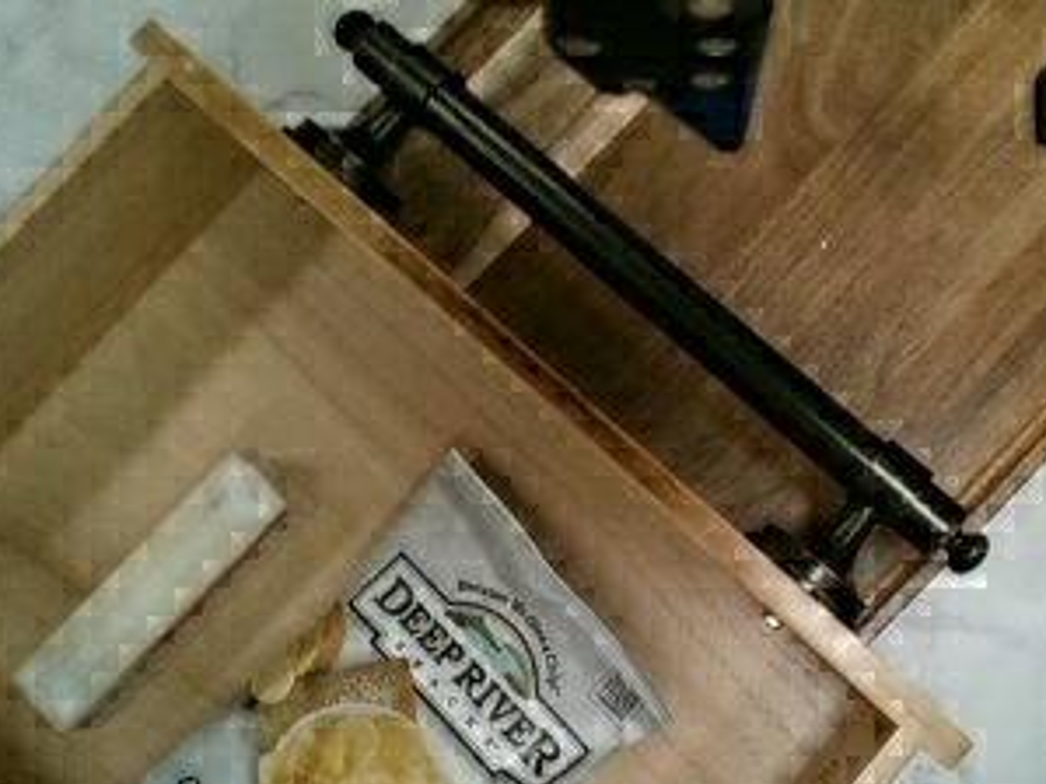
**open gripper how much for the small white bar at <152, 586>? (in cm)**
Approximately 3.0cm.

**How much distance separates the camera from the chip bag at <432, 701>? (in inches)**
About 15.3in.

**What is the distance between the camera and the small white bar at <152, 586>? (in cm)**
40.3cm or so.

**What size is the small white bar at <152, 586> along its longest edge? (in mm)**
It measures roughly 116mm.

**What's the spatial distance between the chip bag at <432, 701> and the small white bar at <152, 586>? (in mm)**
115mm

